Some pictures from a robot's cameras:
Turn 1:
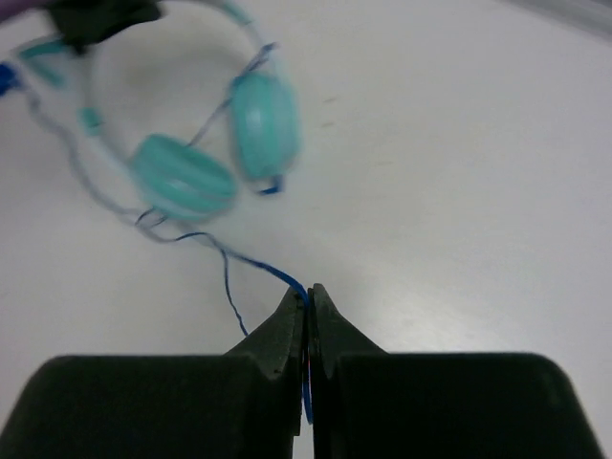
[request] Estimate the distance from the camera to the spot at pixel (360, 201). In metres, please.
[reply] It's 0.369 metres away.
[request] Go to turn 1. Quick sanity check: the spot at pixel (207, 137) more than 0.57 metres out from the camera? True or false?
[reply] False.
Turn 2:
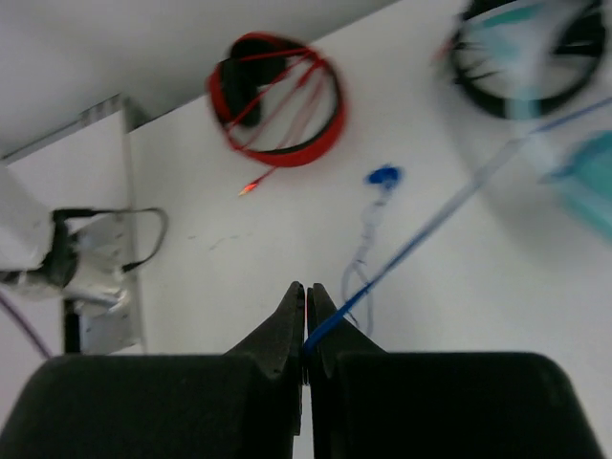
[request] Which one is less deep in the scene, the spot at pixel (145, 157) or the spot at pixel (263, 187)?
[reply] Closer: the spot at pixel (263, 187)
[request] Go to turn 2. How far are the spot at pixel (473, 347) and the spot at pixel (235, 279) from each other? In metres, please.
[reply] I'd say 0.275 metres.
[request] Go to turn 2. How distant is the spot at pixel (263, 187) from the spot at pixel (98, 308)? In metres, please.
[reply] Straight line: 0.264 metres.
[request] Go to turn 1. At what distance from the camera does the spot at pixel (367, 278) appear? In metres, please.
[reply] Depth: 0.355 metres.
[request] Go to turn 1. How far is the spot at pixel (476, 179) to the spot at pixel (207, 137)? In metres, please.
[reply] Best guess: 0.275 metres.
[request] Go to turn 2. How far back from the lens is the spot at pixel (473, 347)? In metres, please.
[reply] 0.363 metres from the camera.
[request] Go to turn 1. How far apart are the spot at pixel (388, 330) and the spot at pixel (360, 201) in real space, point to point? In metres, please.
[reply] Looks like 0.125 metres.
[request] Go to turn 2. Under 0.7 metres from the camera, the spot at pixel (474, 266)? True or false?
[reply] True.
